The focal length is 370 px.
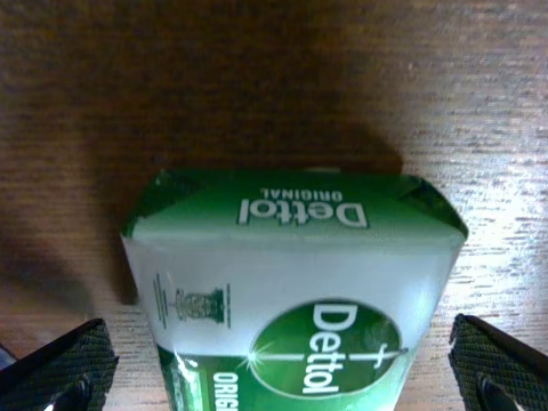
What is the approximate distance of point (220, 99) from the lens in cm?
7.1

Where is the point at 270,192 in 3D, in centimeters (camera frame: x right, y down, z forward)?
(-0.1, -0.2, 6.7)

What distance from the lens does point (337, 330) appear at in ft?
0.21

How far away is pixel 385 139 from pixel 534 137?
0.03m

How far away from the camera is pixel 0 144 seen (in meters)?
0.08

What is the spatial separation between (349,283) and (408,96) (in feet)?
0.12

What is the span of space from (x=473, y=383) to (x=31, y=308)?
0.12m

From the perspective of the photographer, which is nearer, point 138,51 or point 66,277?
point 138,51

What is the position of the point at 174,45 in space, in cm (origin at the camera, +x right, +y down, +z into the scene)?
(-1.8, -2.8, 6.6)

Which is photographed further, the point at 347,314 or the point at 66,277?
the point at 66,277

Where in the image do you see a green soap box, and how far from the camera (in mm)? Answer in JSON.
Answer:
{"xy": [291, 285], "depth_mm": 60}

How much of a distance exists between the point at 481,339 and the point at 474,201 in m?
0.03

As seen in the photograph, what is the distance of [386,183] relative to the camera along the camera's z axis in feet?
0.24

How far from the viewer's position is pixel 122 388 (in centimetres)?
12.4

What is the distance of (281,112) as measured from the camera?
0.07 metres

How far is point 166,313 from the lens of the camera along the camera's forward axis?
63 millimetres

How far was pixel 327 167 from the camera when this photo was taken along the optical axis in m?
0.08
